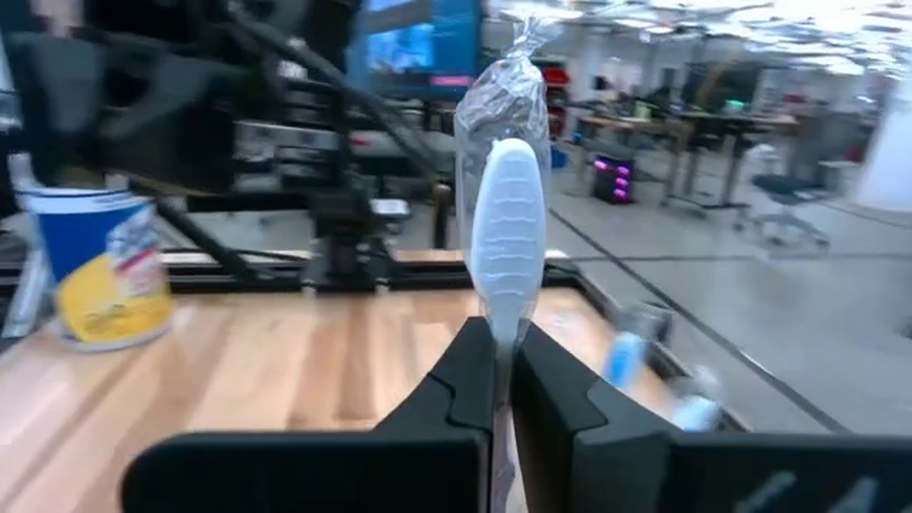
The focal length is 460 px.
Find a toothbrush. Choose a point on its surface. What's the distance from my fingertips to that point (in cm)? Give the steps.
Where the fingertips would meet: pixel (500, 335), depth ≈ 10.9 cm
Toothbrush: pixel (508, 225), depth ≈ 8.9 cm
Ahead = object depth - fingertip depth = 8.9 - 10.9 = -2.0 cm
Right of the fingertips ≈ 0.0 cm
Down from the fingertips ≈ -2.5 cm
Straight-line distance = √(ahead² + right² + down²) = √((-2.0)² + 0.0² + (-2.5)²) = 3.2 cm
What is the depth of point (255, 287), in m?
0.670
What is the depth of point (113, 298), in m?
0.495
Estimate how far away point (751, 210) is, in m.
4.538
